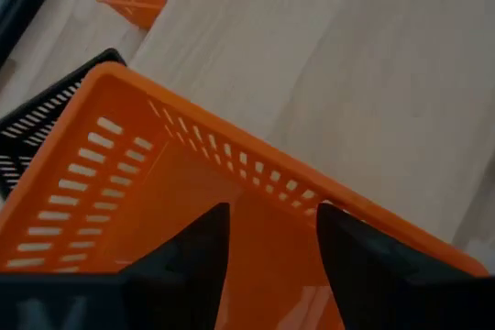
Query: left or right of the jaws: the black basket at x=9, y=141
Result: Left
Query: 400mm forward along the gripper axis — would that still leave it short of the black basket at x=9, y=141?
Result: No
